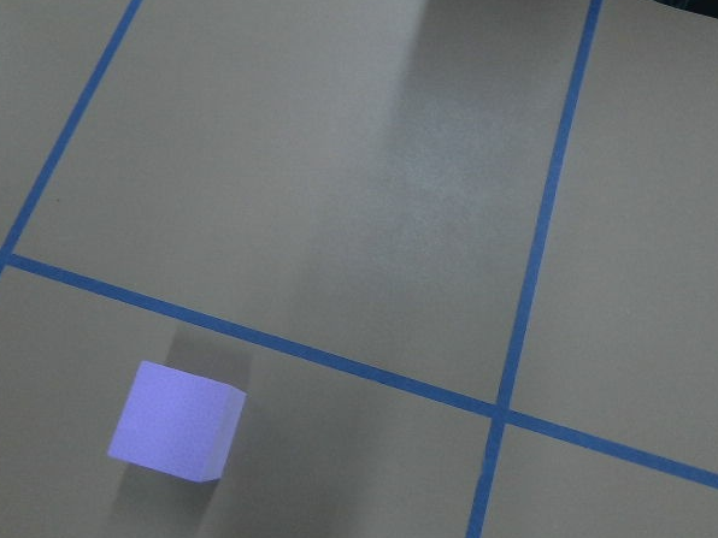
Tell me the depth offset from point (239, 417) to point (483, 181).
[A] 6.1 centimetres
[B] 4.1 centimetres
A
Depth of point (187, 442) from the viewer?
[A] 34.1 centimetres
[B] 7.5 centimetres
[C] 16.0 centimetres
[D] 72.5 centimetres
A
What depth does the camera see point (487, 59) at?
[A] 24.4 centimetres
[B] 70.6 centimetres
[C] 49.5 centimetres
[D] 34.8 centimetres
C
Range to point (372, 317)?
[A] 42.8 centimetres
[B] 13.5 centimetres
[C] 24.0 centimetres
A
